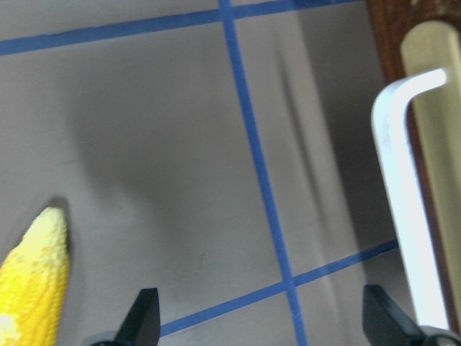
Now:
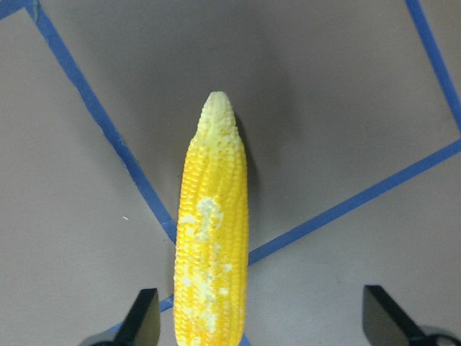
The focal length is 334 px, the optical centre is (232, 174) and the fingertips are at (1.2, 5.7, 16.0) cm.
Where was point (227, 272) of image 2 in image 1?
out of view
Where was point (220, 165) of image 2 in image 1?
[29, 285]
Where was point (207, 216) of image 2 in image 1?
[1, 334]
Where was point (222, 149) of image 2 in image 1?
[37, 270]
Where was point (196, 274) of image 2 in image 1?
out of view
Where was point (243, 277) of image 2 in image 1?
out of view
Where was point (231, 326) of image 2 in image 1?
out of view
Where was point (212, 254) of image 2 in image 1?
out of view
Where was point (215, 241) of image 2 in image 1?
out of view
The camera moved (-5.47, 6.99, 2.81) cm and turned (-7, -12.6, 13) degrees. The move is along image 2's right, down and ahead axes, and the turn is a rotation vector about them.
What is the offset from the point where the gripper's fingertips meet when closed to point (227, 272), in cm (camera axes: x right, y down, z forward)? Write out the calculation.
Same point in image 1: out of view, so can't triangulate
Estimated depth ~ 21.8 cm
Right of the camera = (x - centre x) * depth / focal length = (227 - 232) * 21.8 / 334 = -0.3 cm
Down from the camera = (y - centre y) * depth / focal length = (272 - 174) * 21.8 / 334 = 6.4 cm
From the fingertips = (right, down, depth) - fingertips = (-0.3, 6.4, 21.8) - (1.2, 5.7, 16.0) = (-1.5, 0.7, 5.8) cm
Between the fingers? no
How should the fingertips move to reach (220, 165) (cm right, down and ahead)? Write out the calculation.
Same point in image 1: (29, 285)
Lens distortion: small
With the camera's turn undone = (29, 285) rotated by (7, 12.6, -13) degrees = (145, 263)
Shift in y = 263 - 165 = 98 px
Pixels from centre = 263 - 174 = 89 px
Depth = (focal length * move down - pixels from centre * move ahead) / shift = (334 * 6.99 - 89 * 2.81) / 98 = (2334.66 - 250.09) / 98 = 2084.57 / 98 = 21.3 cm
Right of the camera = (x - centre x) * depth / focal length = (220 - 232) * 21.3 / 334 = -0.8 cm
Down from the camera = (y - centre y) * depth / focal length = (165 - 174) * 21.3 / 334 = -0.6 cm
From the fingertips = (right, down, depth) - fingertips = (-0.8, -0.6, 21.3) - (1.2, 5.7, 16.0) = (-2.0, -6.3, 5.3) cm
Between the fingers? no
